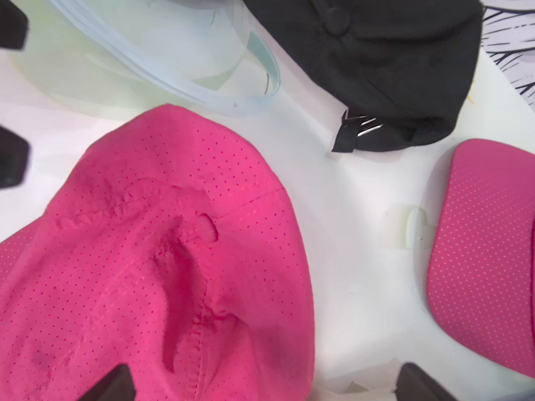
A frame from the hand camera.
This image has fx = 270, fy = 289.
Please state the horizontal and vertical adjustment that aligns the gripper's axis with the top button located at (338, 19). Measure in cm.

right by 4.5 cm, up by 11.5 cm

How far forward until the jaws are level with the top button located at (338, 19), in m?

0.144 m

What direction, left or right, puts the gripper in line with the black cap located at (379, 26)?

right

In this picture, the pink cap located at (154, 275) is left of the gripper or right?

left

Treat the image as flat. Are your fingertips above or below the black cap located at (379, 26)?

below

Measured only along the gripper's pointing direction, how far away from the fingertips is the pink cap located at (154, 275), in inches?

2.0 in

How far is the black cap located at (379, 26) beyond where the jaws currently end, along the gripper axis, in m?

0.143 m

